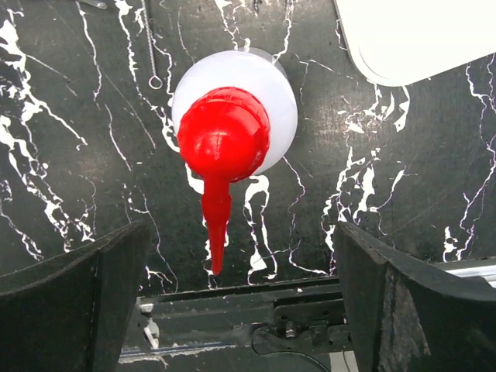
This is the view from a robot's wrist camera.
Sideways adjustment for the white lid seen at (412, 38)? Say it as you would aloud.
right by four inches
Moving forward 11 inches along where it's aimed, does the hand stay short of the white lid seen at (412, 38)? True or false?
false
